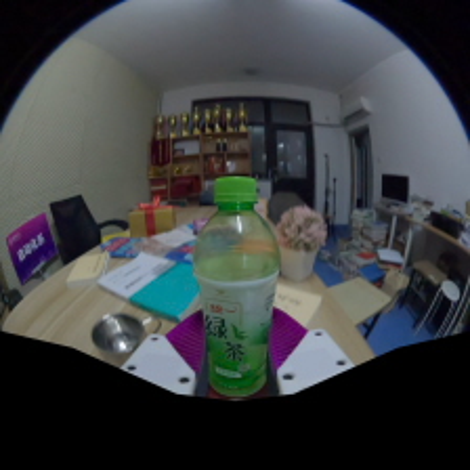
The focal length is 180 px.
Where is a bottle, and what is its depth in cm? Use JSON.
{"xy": [238, 294], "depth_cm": 9.2}
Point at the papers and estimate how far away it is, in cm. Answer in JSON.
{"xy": [131, 273], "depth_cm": 35.1}
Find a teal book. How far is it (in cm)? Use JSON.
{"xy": [168, 290], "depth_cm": 30.1}
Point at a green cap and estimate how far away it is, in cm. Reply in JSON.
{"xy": [238, 191], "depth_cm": 9.8}
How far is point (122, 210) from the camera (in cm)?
213.2
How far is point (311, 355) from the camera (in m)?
0.071
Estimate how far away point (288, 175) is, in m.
2.951
